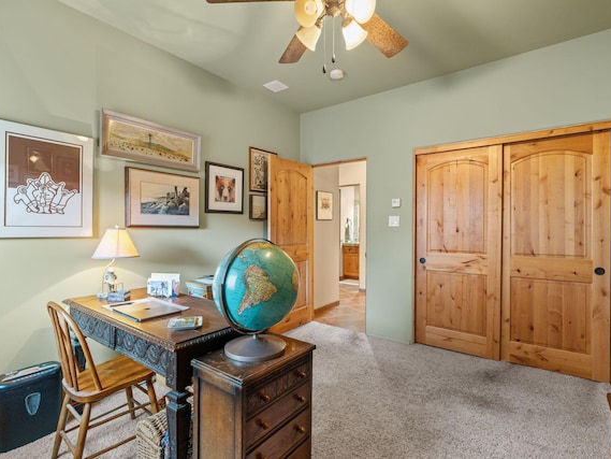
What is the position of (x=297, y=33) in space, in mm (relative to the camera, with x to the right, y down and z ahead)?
(-44, -1158, 1825)

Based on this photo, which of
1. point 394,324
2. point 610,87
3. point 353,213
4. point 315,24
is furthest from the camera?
point 353,213

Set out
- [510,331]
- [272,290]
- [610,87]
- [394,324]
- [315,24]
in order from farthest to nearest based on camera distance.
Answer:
1. [394,324]
2. [510,331]
3. [610,87]
4. [315,24]
5. [272,290]

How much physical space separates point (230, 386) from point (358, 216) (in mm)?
7422

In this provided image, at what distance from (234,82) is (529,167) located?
3.13 meters

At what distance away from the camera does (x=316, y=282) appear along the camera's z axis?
4715mm

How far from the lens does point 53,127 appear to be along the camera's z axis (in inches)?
85.3

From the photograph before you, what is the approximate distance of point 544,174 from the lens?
2.83m

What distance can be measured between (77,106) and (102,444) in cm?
228

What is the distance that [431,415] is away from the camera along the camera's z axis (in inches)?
83.8

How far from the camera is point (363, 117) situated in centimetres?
380

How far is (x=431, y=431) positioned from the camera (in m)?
1.96

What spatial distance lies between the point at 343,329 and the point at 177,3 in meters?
3.65

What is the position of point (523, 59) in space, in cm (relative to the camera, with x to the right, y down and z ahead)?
(201, -156, 284)

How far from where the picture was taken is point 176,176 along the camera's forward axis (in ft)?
9.49

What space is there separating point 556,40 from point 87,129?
154 inches

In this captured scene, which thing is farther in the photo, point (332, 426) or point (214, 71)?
point (214, 71)

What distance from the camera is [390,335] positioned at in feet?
11.8

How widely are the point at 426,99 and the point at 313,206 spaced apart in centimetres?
187

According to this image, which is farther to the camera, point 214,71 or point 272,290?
point 214,71

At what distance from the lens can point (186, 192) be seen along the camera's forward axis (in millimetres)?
2973

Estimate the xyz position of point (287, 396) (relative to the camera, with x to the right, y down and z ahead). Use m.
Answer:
(-0.07, 0.68, 1.25)

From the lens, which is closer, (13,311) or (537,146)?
(13,311)
